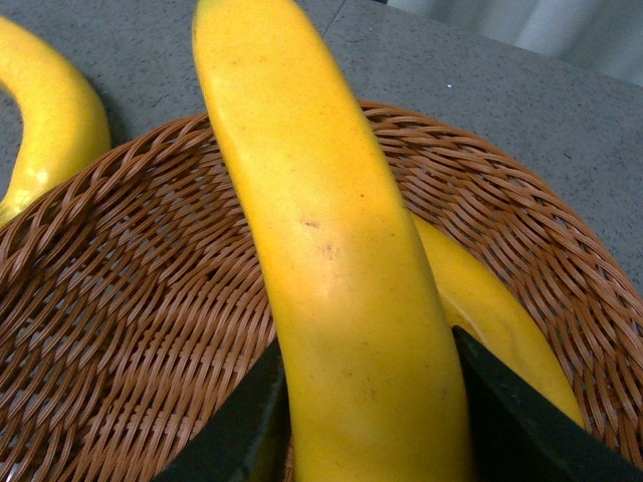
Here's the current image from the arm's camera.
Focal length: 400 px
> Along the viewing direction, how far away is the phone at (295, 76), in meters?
This image doesn't seem to have a phone in it.
> Nearer to camera: the spot at pixel (596, 78), or the spot at pixel (50, 58)?
The spot at pixel (50, 58)
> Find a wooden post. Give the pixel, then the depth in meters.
The camera can't see the wooden post from here.
> For this image, determine the depth of the spot at pixel (567, 438). Use meters.
About 0.062 meters
> Would you say the spot at pixel (523, 276) or the resting banana at (503, 310) is farther from the camera?
The spot at pixel (523, 276)
